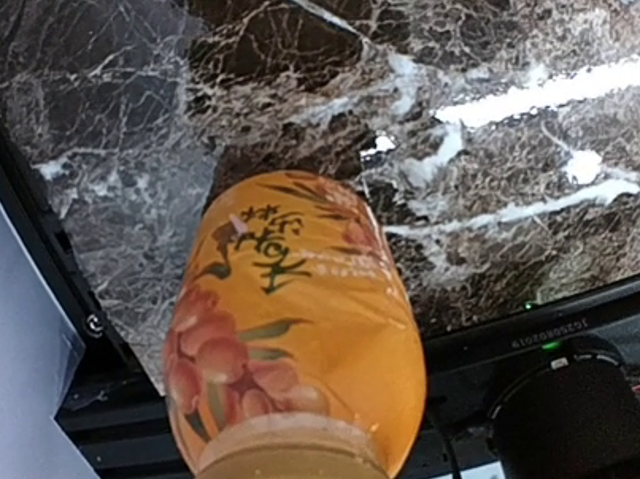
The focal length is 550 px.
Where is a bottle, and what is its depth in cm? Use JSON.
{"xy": [294, 378], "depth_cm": 9.8}
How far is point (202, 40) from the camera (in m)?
0.15
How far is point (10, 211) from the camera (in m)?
0.23
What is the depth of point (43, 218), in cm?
19.8
